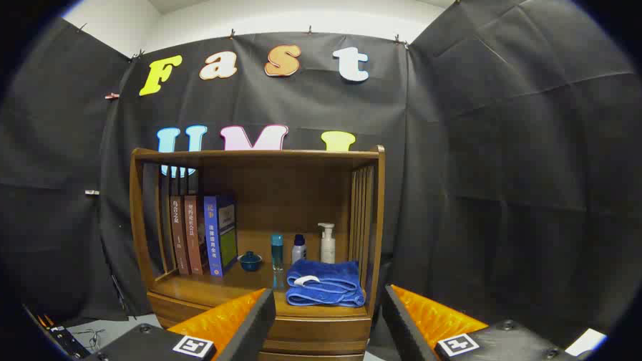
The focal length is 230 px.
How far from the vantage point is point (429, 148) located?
1.078m

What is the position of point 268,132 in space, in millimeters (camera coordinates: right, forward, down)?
(-262, 1137, -275)

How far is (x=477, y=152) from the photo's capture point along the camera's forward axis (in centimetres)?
75.6

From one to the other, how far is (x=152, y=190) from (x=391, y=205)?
1315mm

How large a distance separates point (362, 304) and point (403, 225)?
758mm

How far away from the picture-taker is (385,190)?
3.871 ft

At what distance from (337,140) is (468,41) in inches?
34.65

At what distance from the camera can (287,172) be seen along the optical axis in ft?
2.622

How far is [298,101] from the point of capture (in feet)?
3.812

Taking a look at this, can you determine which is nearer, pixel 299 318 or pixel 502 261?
pixel 299 318

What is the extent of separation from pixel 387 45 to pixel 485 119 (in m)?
0.937

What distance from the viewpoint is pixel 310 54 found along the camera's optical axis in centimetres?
119.4

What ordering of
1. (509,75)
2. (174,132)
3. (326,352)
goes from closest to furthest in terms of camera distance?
1. (326,352)
2. (509,75)
3. (174,132)

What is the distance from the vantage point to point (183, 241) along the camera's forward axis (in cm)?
57.8

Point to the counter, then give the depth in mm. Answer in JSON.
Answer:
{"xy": [202, 287], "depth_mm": 516}

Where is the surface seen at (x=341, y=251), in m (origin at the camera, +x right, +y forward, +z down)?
(0.072, 0.784, 0.282)

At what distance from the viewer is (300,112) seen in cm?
115.7

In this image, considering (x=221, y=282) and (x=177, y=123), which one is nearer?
(x=221, y=282)
